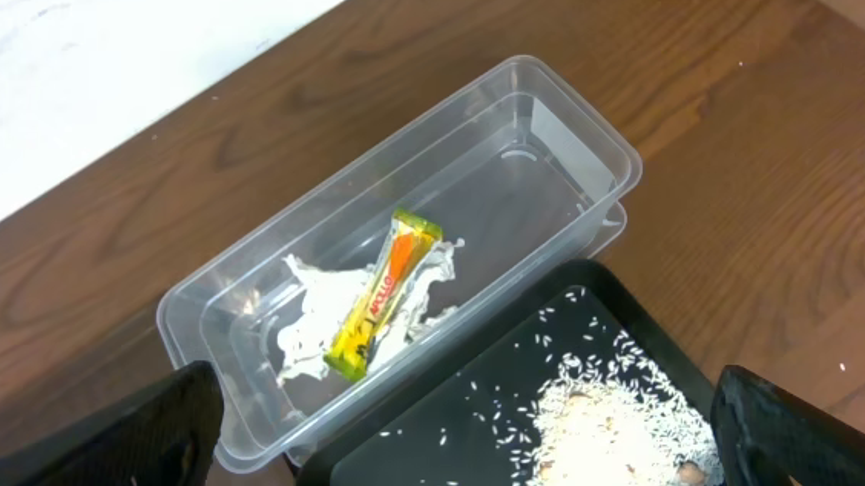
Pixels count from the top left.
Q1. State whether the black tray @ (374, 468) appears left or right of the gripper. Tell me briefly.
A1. Measured against the claw, the black tray lies left.

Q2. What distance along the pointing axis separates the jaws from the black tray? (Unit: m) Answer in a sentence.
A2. Moving straight along its axis, the tool tip reaches the level of the black tray after 0.188 meters.

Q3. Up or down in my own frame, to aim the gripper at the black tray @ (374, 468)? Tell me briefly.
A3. Shift down.

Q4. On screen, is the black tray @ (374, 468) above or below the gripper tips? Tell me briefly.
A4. In the picture, the black tray @ (374, 468) is below the gripper tips.

